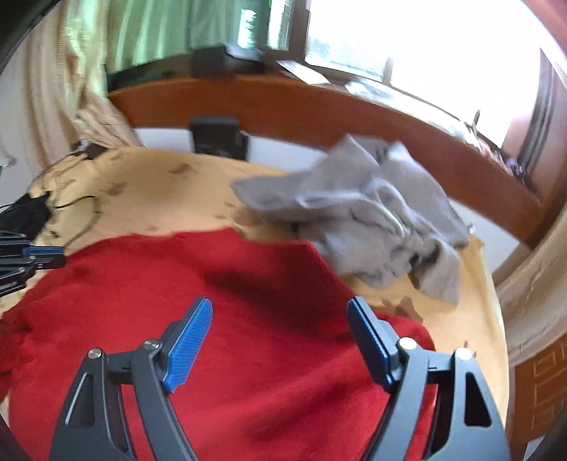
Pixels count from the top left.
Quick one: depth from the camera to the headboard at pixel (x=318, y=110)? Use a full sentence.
From the look of it, the headboard at pixel (x=318, y=110) is 29.5 cm from the camera.

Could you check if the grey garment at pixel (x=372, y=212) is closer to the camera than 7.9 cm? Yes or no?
no

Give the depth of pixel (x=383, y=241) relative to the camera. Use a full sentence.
Pixel (x=383, y=241) has a depth from the camera of 19.2 cm.

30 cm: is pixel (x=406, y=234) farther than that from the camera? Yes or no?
no

